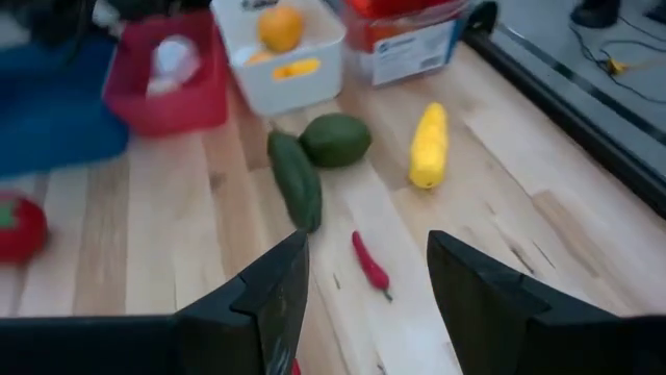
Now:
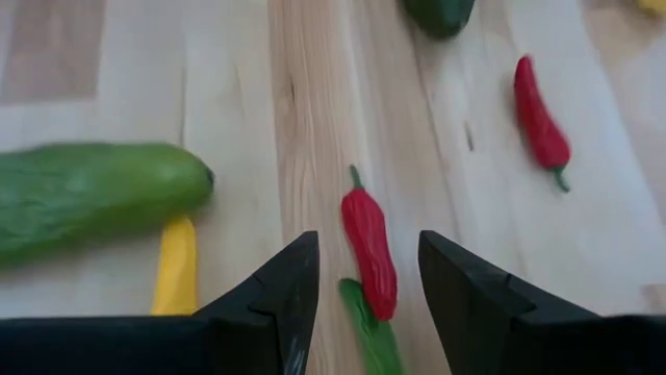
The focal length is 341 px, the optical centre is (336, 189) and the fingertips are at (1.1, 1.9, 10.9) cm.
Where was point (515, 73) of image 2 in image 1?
[352, 241]
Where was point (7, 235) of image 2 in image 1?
out of view
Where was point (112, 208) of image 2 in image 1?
out of view
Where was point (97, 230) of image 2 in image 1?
out of view
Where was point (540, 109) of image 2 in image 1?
[368, 259]
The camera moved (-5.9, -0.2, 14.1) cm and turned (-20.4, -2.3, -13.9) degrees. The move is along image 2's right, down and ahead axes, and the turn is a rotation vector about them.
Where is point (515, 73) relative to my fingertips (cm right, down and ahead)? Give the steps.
Same point in image 1: (352, 241)
Lens distortion: small
Corrected for the turn = (352, 241) rotated by (20.4, 2.3, 13.9) degrees = (368, 123)
Shift in x = 368 - 515 = -147 px
Pixels from centre = 368 - 336 = 32 px
Depth = (focal length * move right - pixels from centre * move ahead) / shift = (341 * (-5.9) - 32 * 14.1) / (-147) = (-2011.9 - 451.2) / (-147) = -2463.1 / (-147) = 16.8 cm
Right of the camera = (x - centre x) * depth / focal length = (515 - 336) * 16.8 / 341 = 8.8 cm
Down from the camera = (y - centre y) * depth / focal length = (73 - 189) * 16.8 / 341 = -5.7 cm
Offset = (right, down, depth) - fingertips = (8.8, -5.7, 16.8) - (1.1, 1.9, 10.9) = (7.7, -7.6, 5.9) cm
Between the fingers? no
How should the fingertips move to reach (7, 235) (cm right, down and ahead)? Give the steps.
Same point in image 1: out of view, so can't triangulate
Estimated depth ~ 11.6 cm
Right of the camera ~ -11.4 cm
Down from the camera ~ 1.6 cm
Offset = (right, down, depth) - fingertips = (-11.4, 1.6, 11.6) - (1.1, 1.9, 10.9) = (-12.5, -0.3, 0.7) cm
Between the fingers? no
